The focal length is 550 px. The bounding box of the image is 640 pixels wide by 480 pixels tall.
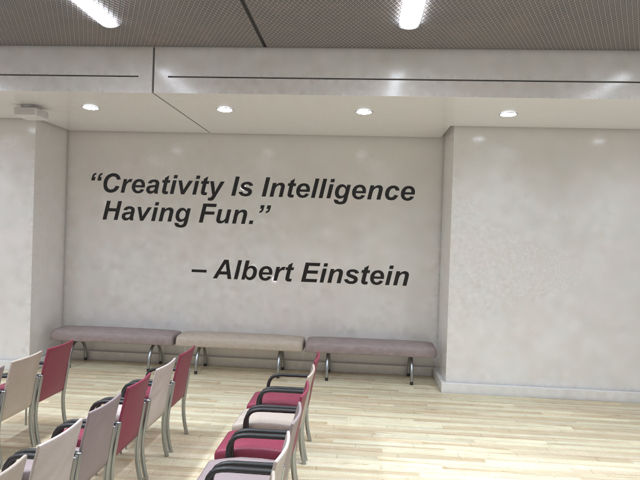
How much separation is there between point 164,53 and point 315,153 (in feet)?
9.48

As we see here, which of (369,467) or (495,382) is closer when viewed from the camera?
(369,467)

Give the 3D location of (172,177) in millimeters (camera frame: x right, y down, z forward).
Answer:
(-2251, -964, 8441)

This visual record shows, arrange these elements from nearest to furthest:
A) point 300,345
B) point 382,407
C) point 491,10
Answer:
point 491,10 < point 382,407 < point 300,345

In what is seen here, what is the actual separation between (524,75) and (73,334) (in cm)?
681

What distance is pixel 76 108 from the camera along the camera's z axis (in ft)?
22.7

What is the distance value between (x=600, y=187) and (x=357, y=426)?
4381 millimetres

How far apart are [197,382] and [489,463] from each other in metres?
3.95

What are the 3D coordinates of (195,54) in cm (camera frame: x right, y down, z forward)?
(-134, -201, 598)

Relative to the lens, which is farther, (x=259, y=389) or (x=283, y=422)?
(x=259, y=389)

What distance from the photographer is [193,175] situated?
8422mm

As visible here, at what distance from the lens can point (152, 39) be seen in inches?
227

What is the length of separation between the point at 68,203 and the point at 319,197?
12.7 ft

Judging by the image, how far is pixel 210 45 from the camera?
19.4 ft

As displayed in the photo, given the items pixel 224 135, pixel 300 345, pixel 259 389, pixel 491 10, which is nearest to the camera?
pixel 491 10

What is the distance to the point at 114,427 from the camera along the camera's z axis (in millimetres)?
3826

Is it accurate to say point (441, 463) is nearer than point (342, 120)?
Yes

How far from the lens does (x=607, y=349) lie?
718 centimetres

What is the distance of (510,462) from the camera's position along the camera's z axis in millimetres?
5042

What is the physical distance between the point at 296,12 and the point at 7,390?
408 cm

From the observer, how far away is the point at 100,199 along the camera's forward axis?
28.0 feet

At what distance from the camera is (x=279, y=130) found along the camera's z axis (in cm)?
794

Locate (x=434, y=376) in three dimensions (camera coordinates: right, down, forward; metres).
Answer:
(1.64, 1.96, 7.99)
